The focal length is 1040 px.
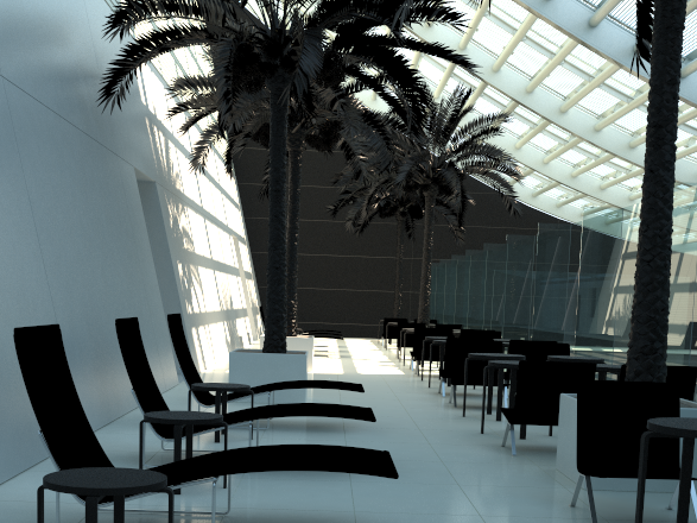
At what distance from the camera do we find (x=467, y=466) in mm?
8608

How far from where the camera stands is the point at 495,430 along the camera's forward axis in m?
11.2

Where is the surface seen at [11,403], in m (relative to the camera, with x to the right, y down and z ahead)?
(-2.52, 1.05, 7.68)

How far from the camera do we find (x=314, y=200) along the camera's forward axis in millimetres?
38670

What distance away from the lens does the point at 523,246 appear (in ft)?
62.7

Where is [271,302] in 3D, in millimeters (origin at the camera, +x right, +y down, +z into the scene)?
(-1025, 552, 13865)

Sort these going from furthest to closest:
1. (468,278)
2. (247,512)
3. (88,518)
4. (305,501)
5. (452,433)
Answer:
(468,278)
(452,433)
(305,501)
(247,512)
(88,518)

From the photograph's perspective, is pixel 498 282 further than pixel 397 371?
Yes

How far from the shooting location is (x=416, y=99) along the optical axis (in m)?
13.6

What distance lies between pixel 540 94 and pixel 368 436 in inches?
686

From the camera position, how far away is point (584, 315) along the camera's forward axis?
527 inches

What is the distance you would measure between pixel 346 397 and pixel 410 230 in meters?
23.1

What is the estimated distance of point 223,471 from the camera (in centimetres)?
545

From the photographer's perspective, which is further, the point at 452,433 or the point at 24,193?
the point at 452,433

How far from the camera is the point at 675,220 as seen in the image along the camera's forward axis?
34.8 ft

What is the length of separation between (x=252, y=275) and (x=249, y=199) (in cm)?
316

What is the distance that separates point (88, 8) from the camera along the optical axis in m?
14.8

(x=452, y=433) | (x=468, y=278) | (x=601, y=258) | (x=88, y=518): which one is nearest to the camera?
(x=88, y=518)

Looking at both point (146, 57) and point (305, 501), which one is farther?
point (146, 57)

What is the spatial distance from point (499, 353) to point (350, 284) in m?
25.7

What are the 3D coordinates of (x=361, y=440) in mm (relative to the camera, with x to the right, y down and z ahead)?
(128, 1744, 10037)

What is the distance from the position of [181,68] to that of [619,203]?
1396cm

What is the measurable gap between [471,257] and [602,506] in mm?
17901
